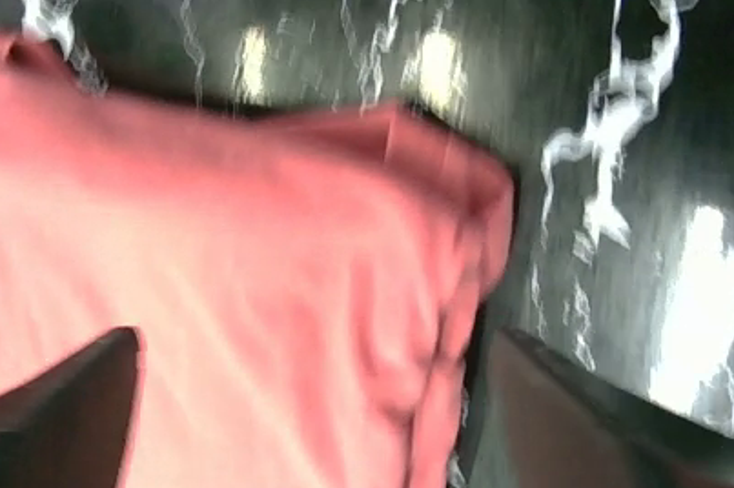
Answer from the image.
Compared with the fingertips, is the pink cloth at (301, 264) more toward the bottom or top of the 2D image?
top
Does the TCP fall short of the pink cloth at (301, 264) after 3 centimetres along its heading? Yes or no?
yes
